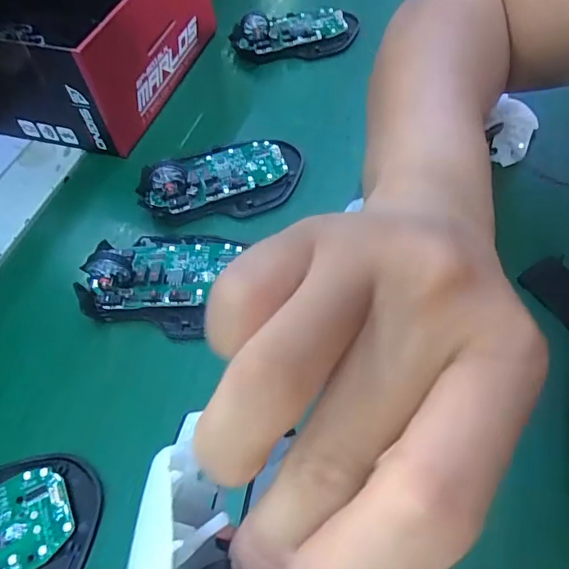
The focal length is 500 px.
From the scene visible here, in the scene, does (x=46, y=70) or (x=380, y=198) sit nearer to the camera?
(x=380, y=198)

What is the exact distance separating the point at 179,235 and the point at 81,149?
133mm

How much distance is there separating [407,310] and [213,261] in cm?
22.7

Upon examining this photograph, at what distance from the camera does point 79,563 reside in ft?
0.77

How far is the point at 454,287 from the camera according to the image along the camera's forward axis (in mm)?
102

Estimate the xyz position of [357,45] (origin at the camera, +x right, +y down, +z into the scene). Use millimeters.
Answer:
(66, -216, 446)

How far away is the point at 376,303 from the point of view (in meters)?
0.10

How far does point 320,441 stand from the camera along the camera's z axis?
0.10 m

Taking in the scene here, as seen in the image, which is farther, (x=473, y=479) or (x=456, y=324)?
(x=456, y=324)

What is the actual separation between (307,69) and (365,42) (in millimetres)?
62

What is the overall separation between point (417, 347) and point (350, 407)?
0.72 inches

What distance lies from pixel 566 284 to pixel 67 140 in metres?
0.37

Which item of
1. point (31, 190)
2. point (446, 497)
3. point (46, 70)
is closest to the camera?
point (446, 497)

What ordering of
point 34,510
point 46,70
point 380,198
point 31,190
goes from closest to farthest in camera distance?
point 380,198
point 34,510
point 46,70
point 31,190

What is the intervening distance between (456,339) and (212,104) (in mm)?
394

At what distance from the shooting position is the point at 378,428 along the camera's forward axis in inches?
3.86

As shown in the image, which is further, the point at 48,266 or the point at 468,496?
the point at 48,266

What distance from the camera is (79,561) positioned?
23.5 cm

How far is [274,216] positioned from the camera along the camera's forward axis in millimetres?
345

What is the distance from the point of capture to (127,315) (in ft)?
1.00

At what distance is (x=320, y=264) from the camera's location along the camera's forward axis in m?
0.11

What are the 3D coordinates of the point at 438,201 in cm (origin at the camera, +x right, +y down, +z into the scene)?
(5.2, -2.8, 16.8)

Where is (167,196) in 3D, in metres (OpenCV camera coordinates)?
(-0.081, -0.061, 0.344)
